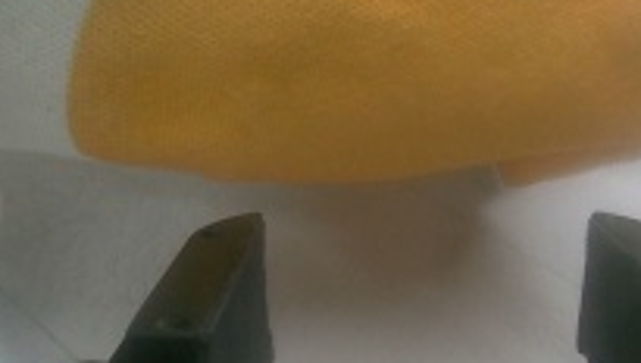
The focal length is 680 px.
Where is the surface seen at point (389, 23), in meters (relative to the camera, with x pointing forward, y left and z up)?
(0.103, -0.010, 0.023)

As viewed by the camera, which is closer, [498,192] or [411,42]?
[411,42]

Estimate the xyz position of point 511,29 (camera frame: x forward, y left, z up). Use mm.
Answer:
(104, -29, 23)

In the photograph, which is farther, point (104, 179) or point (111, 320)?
point (104, 179)

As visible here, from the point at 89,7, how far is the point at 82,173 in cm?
9.2

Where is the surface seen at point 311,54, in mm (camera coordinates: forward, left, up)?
(106, 1, 19)

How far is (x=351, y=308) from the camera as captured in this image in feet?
0.547

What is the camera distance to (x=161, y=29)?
10.8 centimetres

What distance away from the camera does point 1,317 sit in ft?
0.526

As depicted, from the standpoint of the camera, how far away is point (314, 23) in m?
0.104

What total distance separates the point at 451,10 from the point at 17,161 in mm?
140

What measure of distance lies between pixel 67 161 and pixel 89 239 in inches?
1.12

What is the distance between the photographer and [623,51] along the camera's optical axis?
0.347 feet

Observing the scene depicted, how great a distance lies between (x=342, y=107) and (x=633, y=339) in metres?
0.055

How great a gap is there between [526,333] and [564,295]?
0.016 metres

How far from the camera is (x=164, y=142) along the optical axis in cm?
11.7

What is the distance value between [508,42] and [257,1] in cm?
3.9

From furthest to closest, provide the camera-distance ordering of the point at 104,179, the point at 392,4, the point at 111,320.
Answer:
the point at 104,179, the point at 111,320, the point at 392,4

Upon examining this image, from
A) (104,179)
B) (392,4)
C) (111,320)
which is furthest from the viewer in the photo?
(104,179)

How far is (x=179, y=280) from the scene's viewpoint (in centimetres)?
8.4

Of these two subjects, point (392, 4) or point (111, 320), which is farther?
point (111, 320)

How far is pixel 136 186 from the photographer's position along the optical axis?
7.51 inches

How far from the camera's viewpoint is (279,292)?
0.556 ft
